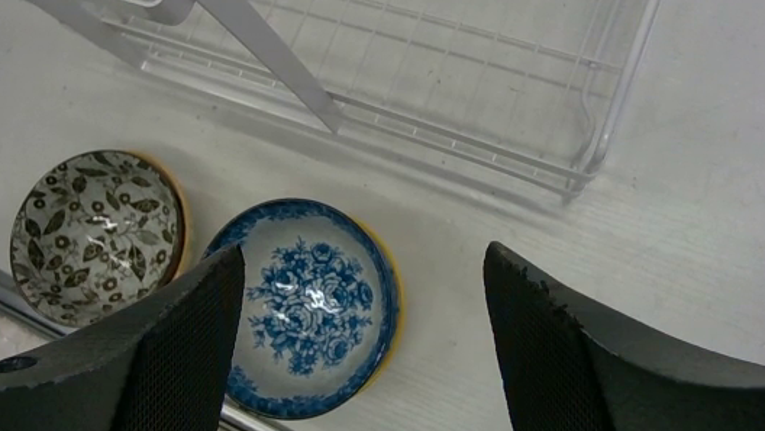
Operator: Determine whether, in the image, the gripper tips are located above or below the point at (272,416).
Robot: Above
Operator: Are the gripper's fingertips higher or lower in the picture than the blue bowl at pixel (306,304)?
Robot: Higher
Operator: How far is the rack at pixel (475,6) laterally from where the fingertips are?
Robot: 8 cm right
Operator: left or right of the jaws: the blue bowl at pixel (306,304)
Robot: Left
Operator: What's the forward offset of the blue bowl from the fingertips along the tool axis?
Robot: 9 cm
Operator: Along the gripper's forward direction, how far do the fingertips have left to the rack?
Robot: 28 cm
